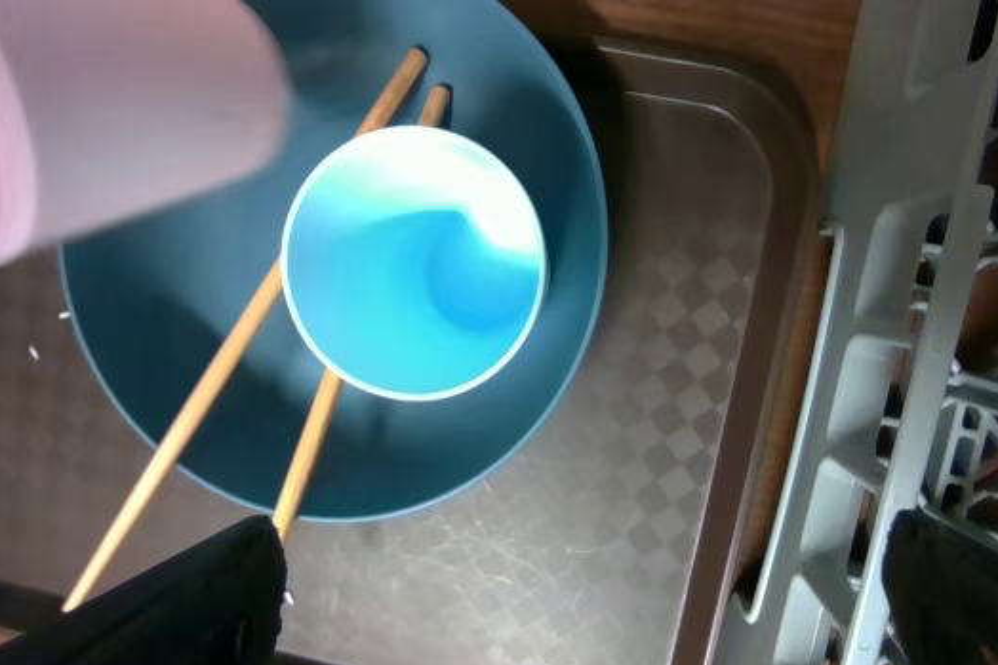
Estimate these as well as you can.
(1) If the large round blue plate at (162, 277) were slid sideways to the farther side edge of the photo, which edge would it reach, right or left?
Solution: right
(2) Suppose a camera move to centre the large round blue plate at (162, 277) is too large. Which side of centre will the large round blue plate at (162, 277) end up on, left or right?
Solution: right
